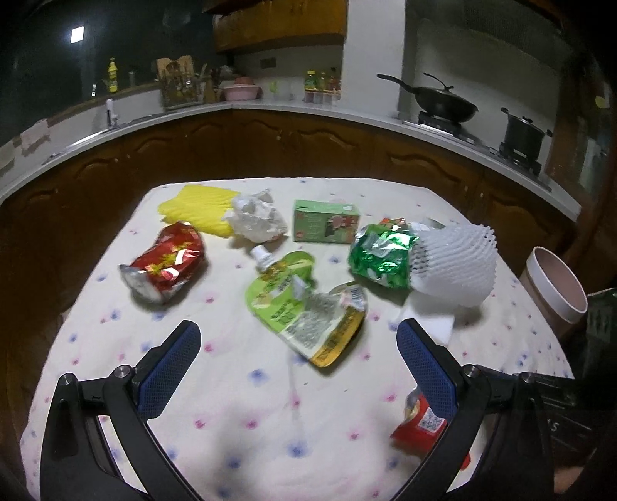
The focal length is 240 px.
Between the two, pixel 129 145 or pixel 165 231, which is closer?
pixel 165 231

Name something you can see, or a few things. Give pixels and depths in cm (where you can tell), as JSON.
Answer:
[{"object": "white foam fruit net", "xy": [455, 270]}, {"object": "flowered counter", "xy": [239, 420], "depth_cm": 14.6}]

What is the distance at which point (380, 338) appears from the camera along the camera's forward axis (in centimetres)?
21.1

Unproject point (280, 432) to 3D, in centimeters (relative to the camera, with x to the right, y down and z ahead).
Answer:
(-1.3, 13.4, 14.2)

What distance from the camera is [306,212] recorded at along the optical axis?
300 mm

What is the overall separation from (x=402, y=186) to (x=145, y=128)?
47.10 inches

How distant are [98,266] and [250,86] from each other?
6.083 feet

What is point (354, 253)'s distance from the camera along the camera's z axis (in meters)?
0.264

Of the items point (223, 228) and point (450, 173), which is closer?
point (223, 228)

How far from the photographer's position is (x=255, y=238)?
293mm

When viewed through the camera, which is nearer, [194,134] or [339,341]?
[339,341]

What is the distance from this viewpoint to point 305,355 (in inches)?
7.44

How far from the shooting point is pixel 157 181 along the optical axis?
3.549ft

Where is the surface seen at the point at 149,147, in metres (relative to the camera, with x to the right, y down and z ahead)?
(-0.763, -0.551, 0.965)

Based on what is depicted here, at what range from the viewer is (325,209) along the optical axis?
30.8 centimetres

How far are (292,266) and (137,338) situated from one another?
0.179 metres

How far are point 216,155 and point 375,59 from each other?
107.6cm

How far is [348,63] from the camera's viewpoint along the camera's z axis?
3.177 ft
